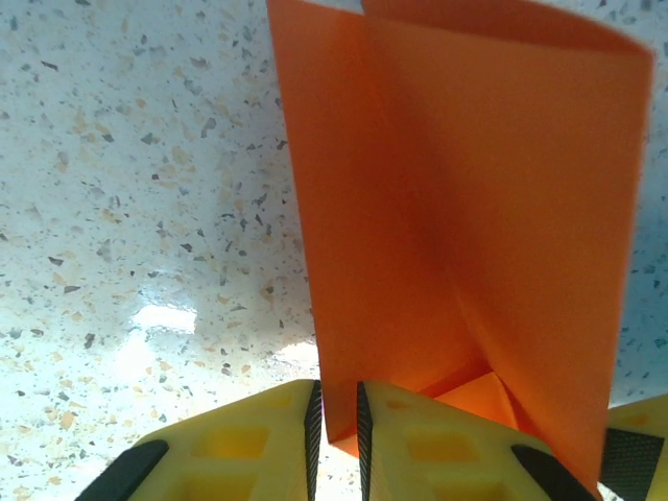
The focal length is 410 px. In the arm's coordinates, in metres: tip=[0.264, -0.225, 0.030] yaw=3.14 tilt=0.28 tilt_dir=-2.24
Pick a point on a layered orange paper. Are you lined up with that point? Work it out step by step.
Layered orange paper: pixel (428, 249)
Spot straight below the gripper: (335, 385)
Offset right in the image: about 0.024 m
Offset up in the image: about 0.031 m
Image right, in the arm's axes = (cos(yaw), sin(yaw)) = (cos(3.14), sin(3.14)) = (-1.000, 0.002)
Image up, in the arm's axes = (-sin(yaw), cos(yaw)) = (-0.002, -1.000)
Move = offset right * image right + offset up * image up = 0.024 * (-1.000, 0.002) + 0.031 * (-0.002, -1.000) = (-0.024, -0.031) m
Goal = tip + move = (0.264, -0.225) + (-0.024, -0.031) = (0.240, -0.256) m
Length of the move = sqrt((-0.024)^2 + (-0.031)^2) = 0.039 m
Lined up (within 0.02 m)? 0.039 >= 0.02, so no
